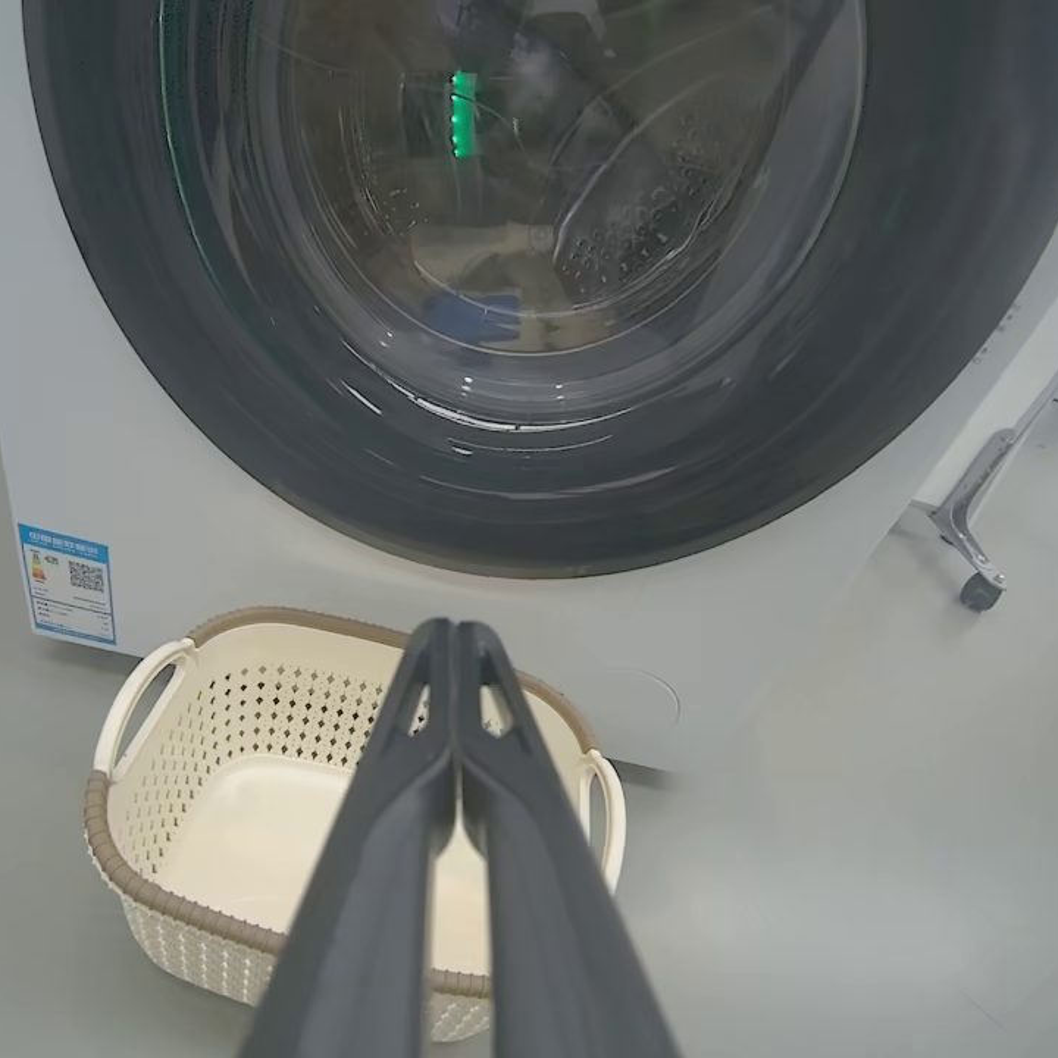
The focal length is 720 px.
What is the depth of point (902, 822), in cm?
73.8
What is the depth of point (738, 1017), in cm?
52.0
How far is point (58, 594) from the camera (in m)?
0.503
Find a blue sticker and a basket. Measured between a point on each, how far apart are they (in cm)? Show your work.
Blue sticker: pixel (66, 563), depth ~ 48.5 cm
Basket: pixel (210, 805), depth ~ 51.1 cm
Gap in the image plane ~ 19.7 cm
Depth gap = 51.1 - 48.5 = 2.6 cm
Straight-line distance = sqrt(gap in the image plane**2 + depth gap**2) = sqrt(19.7**2 + 2.6**2) = 19.9 cm
